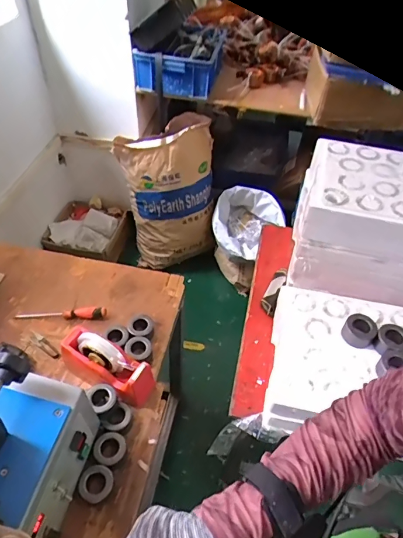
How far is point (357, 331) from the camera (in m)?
0.789
